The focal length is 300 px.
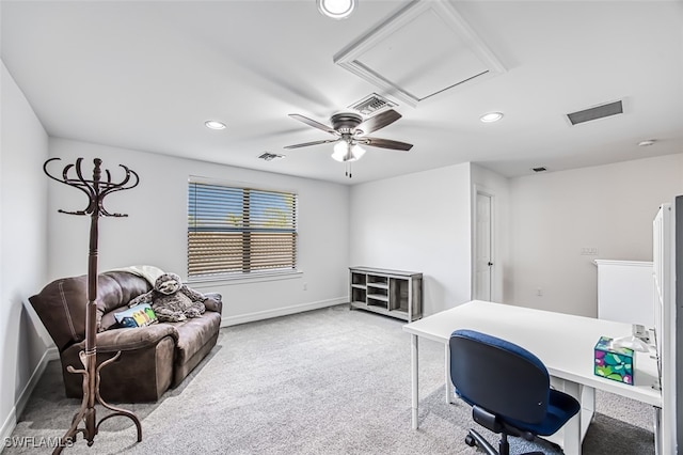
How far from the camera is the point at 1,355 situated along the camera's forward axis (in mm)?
1914

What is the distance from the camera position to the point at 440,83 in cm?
197

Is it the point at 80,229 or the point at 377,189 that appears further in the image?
the point at 377,189

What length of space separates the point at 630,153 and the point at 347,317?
4.36m

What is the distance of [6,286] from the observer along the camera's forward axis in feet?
6.62

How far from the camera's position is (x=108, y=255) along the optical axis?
352cm

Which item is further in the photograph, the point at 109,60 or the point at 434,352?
the point at 434,352

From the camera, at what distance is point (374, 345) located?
3.66m

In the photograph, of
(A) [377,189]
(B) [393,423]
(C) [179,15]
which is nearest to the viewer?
(C) [179,15]

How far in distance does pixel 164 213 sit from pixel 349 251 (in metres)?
3.38

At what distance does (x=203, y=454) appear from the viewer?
1825mm

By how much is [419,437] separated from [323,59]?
2.43 meters

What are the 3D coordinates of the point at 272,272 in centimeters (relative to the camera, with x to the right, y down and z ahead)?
(-113, 75, 496)

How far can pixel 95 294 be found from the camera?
1.90 m

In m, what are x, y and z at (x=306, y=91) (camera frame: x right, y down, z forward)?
(-0.24, -0.95, 2.10)

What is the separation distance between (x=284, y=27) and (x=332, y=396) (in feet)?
8.49

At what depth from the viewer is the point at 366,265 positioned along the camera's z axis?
5.76 m

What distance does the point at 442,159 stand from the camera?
13.4 ft

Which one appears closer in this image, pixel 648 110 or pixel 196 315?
pixel 648 110

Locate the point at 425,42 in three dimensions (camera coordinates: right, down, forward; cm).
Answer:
(43, -95, 154)

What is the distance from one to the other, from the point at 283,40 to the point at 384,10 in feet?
1.78

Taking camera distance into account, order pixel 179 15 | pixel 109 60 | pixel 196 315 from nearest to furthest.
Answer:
pixel 179 15
pixel 109 60
pixel 196 315

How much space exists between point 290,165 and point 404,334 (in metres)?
2.86
